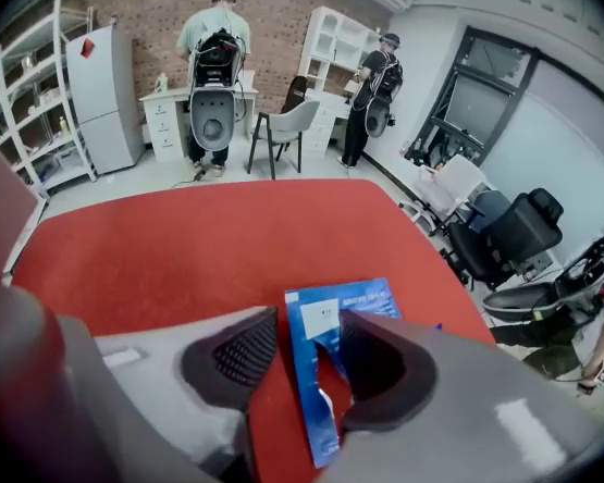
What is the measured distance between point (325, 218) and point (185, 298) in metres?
0.164

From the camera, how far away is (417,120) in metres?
1.568

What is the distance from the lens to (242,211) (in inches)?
6.88

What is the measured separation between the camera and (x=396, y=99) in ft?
5.361

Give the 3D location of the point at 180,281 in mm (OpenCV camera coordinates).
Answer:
(-99, 34, 117)

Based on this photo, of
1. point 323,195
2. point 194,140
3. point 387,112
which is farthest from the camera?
point 387,112

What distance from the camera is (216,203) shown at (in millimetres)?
174

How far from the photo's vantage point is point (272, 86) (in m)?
1.641

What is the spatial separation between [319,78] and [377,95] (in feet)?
2.745

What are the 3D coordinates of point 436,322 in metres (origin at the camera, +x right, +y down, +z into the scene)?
(0.140, 0.088, 0.134)

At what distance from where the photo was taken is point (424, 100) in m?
1.330

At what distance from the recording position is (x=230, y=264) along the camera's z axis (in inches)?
5.34

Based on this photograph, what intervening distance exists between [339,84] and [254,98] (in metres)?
1.446

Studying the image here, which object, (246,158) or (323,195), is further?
(246,158)

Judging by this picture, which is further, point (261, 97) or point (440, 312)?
point (261, 97)

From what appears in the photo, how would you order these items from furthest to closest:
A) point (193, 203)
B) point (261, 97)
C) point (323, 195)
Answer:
1. point (261, 97)
2. point (323, 195)
3. point (193, 203)

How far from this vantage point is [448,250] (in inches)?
57.69

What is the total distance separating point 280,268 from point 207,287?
2.46 inches

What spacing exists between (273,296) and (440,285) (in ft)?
0.649

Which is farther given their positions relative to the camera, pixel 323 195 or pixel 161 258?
pixel 323 195

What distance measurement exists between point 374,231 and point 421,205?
212.2 cm

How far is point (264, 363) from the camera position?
0.279 feet

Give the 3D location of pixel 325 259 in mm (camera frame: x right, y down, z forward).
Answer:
(23, 18, 159)
